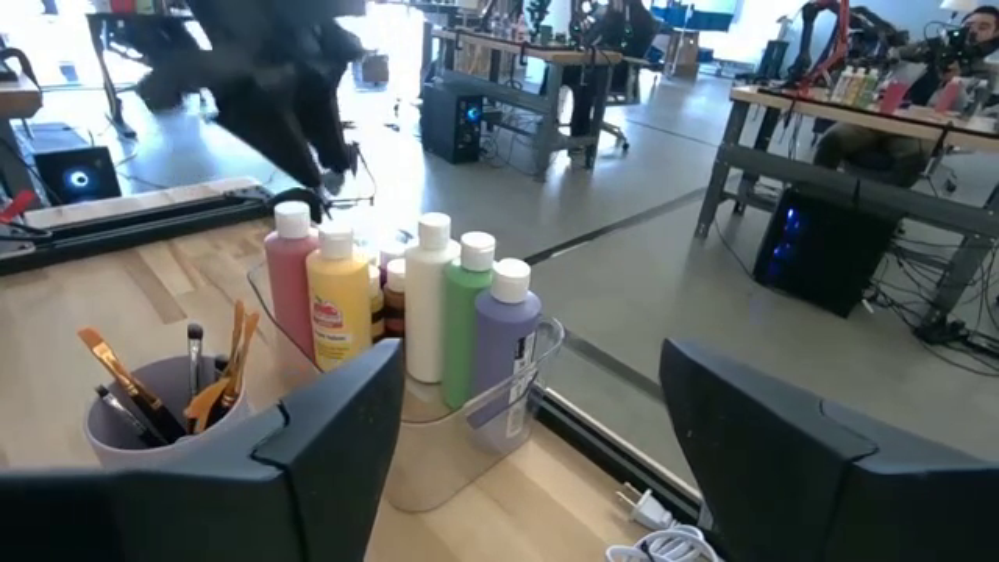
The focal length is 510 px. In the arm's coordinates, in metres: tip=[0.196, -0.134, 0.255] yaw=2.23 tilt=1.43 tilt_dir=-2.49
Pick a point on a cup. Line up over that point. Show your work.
Cup: pixel (158, 373)
Spot straight below the gripper: below the picture
Error right in the picture ≈ -0.208 m
Error up in the picture ≈ 0.151 m
Picture right, in the arm's axes = (cos(yaw), sin(yaw)) = (cos(2.23), sin(2.23)) = (-0.612, 0.790)
Picture up, in the arm's axes = (-sin(yaw), cos(yaw)) = (-0.790, -0.612)
Move = error right × picture right + error up × picture up = -0.208 × (-0.612, 0.790) + 0.151 × (-0.790, -0.612) = (0.008, -0.257) m
Target = tip + move = (0.196, -0.134) + (0.008, -0.257) = (0.204, -0.391) m
Distance to move = √(0.008² + (-0.257)²) = 0.257 m
Lined up before moving (within 0.02 m)? 0.257 ≥ 0.02, so no
